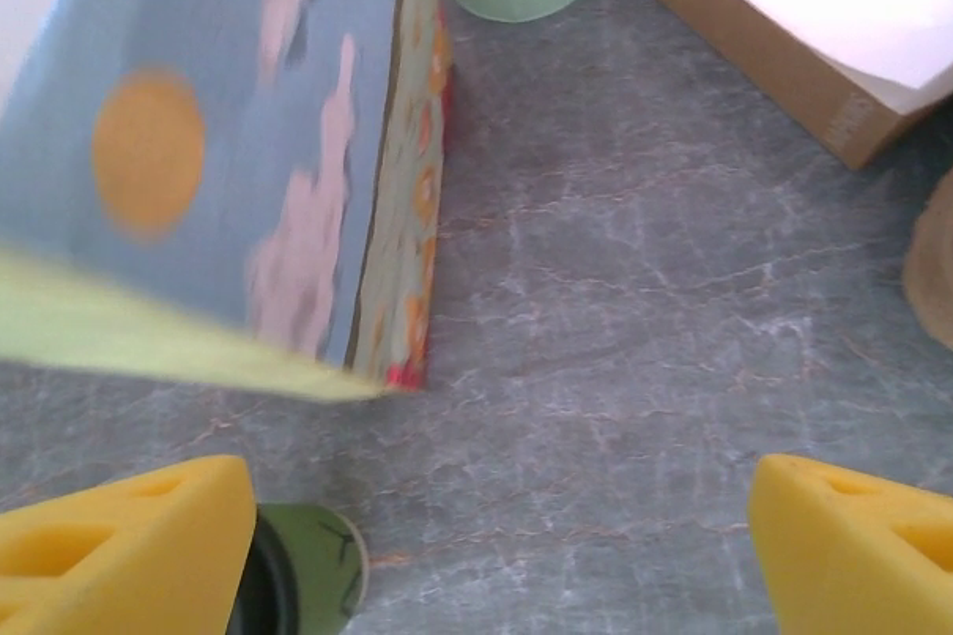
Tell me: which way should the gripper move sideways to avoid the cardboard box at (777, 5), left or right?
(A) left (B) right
(A) left
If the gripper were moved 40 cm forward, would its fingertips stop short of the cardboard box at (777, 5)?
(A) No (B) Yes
(A) No
